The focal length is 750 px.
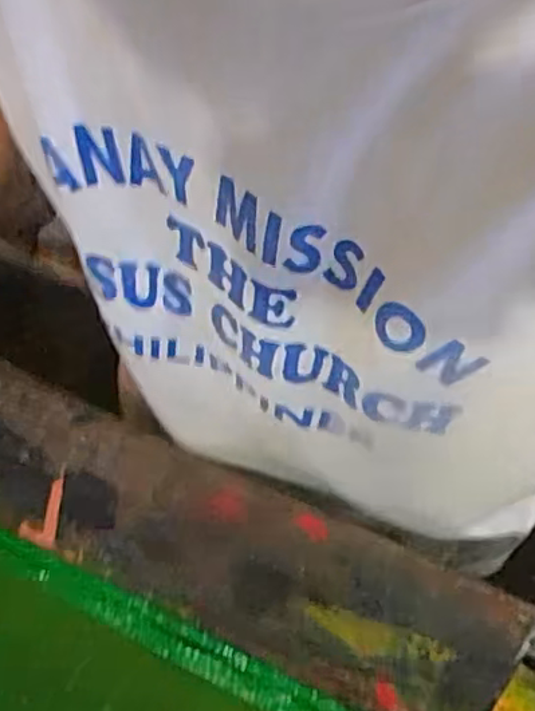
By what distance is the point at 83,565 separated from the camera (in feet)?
1.678

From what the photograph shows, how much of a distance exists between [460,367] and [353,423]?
0.096 m

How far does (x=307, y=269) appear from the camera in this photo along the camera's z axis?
0.929ft

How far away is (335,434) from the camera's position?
1.278 feet

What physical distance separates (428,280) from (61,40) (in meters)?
0.150

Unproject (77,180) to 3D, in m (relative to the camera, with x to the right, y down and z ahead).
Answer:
(-0.079, -0.073, 0.308)

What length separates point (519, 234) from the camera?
0.715ft

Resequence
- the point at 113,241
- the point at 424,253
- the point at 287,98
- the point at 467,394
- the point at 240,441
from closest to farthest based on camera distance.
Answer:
the point at 287,98 → the point at 424,253 → the point at 467,394 → the point at 113,241 → the point at 240,441

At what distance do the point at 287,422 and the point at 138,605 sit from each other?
20.6cm

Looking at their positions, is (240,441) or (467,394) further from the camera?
(240,441)

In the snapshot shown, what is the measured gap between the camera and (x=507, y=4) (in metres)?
0.175

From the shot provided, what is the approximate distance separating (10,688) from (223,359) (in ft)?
0.949

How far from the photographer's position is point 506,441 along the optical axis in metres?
0.326

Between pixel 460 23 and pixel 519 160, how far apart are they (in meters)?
0.039

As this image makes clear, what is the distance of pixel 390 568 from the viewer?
0.446 meters

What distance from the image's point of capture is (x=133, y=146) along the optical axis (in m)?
0.287

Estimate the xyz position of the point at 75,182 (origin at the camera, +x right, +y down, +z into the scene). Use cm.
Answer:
(-8.0, -7.2, 30.9)

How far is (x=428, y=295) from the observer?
253 mm

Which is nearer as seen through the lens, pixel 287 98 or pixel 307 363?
pixel 287 98

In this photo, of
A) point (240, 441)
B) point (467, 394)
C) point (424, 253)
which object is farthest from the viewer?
point (240, 441)

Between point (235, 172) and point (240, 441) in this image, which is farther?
point (240, 441)

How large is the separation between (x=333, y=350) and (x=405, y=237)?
9.1cm

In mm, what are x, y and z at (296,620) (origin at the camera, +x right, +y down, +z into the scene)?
(18, 163, 467)
